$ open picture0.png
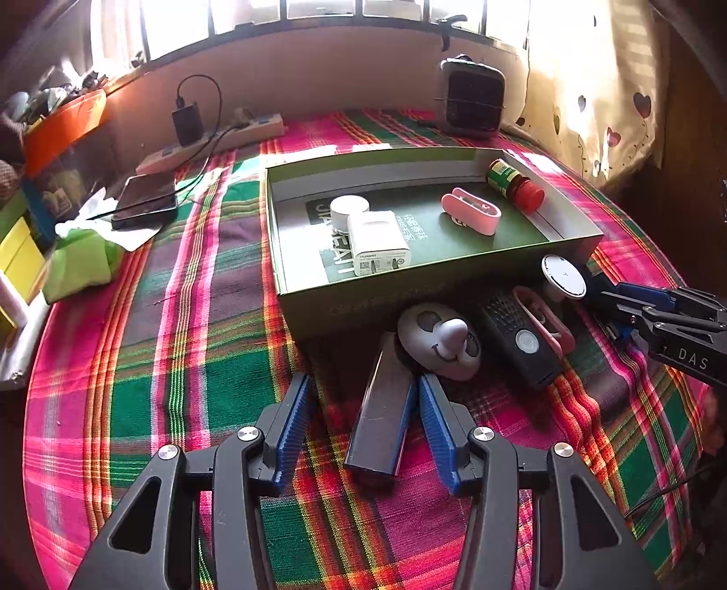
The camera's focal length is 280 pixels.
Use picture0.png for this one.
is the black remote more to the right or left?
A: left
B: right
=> B
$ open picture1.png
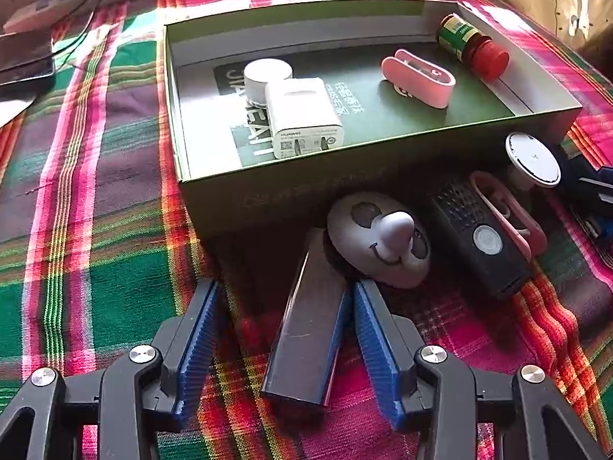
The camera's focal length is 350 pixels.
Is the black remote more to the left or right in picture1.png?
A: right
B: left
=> A
